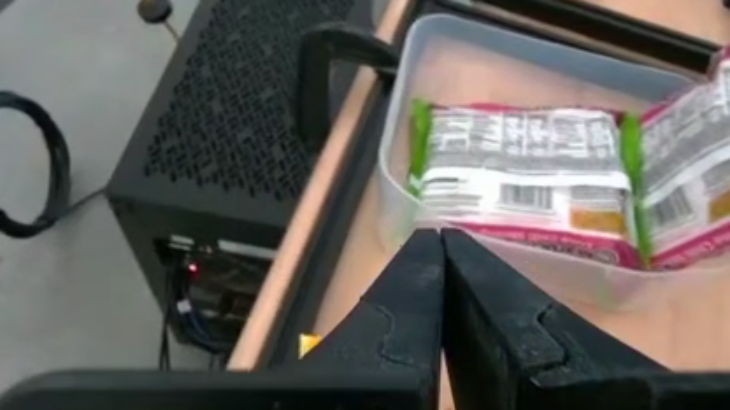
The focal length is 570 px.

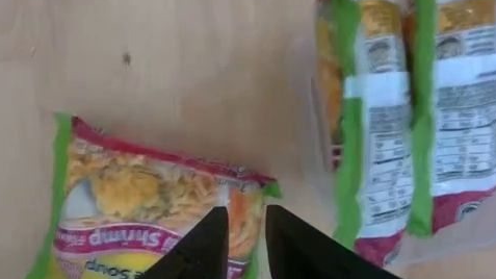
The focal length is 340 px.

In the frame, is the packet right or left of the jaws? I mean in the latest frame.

Right

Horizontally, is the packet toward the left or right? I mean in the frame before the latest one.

Right

